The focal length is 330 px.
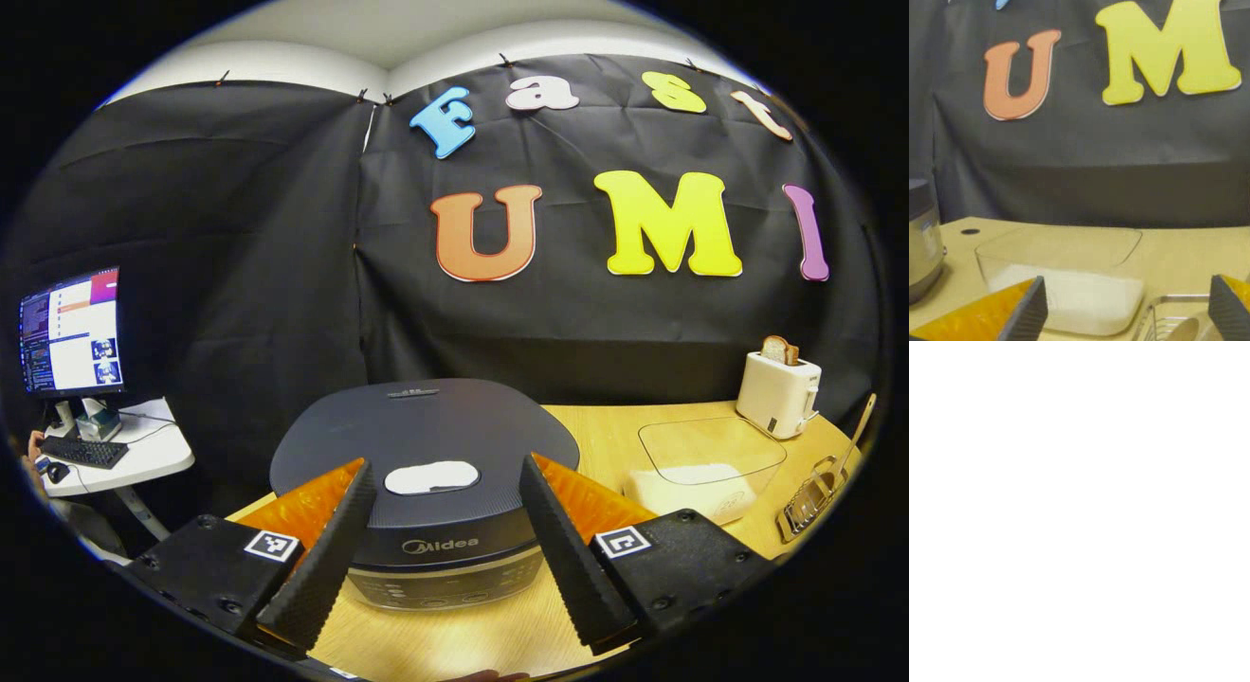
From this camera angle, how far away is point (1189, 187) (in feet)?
2.35

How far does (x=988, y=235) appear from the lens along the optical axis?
841 millimetres

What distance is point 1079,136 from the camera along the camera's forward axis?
2.802ft

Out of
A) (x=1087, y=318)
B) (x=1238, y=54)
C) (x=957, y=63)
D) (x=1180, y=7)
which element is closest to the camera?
(x=1087, y=318)

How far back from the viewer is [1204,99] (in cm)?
65.9

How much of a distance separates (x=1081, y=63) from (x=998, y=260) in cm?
67.2

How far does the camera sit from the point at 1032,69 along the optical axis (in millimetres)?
942

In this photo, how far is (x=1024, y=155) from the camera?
3.158ft

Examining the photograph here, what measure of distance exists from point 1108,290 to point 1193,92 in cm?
53.6

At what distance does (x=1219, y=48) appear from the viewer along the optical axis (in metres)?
0.62

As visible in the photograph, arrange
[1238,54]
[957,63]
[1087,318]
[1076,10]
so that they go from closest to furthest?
[1087,318] < [1238,54] < [1076,10] < [957,63]

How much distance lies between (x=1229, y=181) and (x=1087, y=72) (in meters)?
0.49

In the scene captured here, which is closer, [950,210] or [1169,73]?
[1169,73]

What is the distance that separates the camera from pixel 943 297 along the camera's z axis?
1.478ft

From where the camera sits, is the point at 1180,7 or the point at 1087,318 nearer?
the point at 1087,318

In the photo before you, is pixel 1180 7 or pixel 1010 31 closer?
pixel 1180 7

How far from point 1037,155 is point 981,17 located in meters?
0.71

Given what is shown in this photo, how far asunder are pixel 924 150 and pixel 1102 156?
2.594ft

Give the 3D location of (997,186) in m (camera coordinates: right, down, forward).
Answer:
(-0.277, 0.065, 1.052)

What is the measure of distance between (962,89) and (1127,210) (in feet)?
2.59

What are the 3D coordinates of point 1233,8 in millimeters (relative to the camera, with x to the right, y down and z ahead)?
(342, -418, 582)

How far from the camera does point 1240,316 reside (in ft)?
0.34

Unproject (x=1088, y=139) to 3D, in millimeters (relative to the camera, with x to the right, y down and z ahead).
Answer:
(23, -92, 841)
